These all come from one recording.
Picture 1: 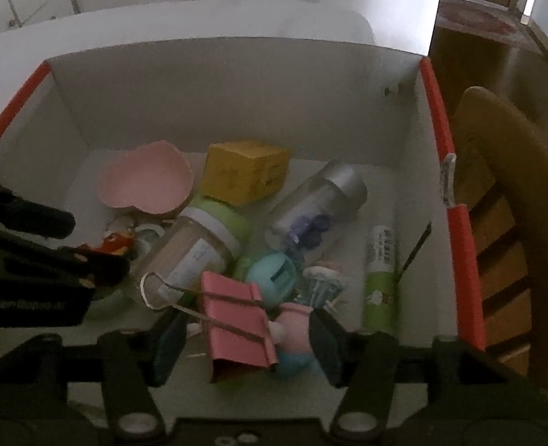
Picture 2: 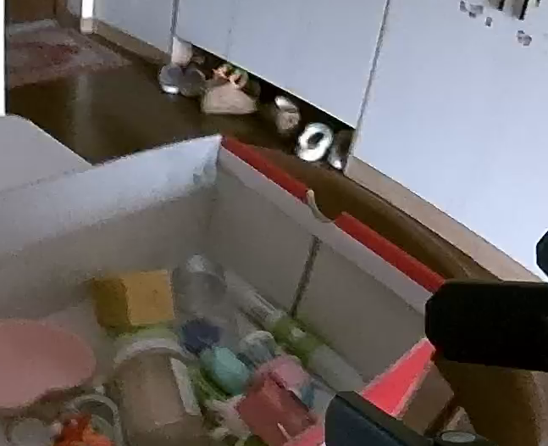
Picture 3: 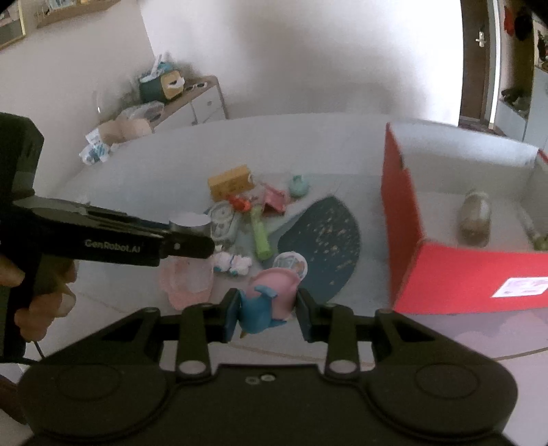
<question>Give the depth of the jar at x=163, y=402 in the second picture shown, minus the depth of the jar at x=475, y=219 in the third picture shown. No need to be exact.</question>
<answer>4 in.</answer>
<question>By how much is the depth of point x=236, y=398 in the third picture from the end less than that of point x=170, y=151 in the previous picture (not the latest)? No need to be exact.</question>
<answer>9 in.</answer>
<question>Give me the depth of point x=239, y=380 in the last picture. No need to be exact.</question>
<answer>2 in.</answer>
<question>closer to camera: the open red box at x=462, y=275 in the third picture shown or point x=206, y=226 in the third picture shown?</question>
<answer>The open red box at x=462, y=275 in the third picture shown.</answer>
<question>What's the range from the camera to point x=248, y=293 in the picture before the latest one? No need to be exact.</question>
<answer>17 in.</answer>
